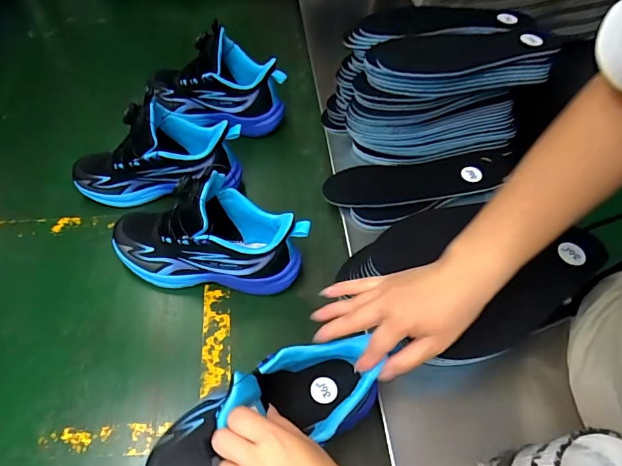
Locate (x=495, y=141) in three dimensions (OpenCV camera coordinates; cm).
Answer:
(26.9, -13.3, 65.9)

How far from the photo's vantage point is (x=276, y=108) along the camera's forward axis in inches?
26.63

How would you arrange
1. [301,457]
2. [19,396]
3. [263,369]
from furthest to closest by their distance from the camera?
1. [19,396]
2. [263,369]
3. [301,457]

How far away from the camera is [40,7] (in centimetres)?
124.1

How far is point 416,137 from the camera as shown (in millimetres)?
604

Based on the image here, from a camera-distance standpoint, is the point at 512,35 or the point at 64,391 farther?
the point at 512,35

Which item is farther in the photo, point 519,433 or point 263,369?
point 519,433

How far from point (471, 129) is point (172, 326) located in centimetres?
49.8

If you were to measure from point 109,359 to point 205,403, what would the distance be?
0.149 metres

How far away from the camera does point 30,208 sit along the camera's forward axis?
0.624m

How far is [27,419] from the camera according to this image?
0.402m

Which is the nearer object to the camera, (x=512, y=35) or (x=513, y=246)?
(x=513, y=246)

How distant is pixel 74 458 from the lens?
38.4 cm

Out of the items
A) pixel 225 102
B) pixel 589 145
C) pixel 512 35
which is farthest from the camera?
pixel 225 102

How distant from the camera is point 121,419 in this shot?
0.413 m

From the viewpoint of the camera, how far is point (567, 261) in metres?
0.453

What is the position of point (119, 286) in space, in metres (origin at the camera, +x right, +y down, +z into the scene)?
(-0.252, 0.070, 0.508)

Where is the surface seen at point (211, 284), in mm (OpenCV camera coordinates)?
(-131, 69, 522)

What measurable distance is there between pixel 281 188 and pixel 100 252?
11.01 inches

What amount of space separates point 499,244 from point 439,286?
5.3 cm

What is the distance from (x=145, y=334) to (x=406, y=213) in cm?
37.5

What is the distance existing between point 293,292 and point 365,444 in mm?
198

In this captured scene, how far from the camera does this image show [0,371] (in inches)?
16.96
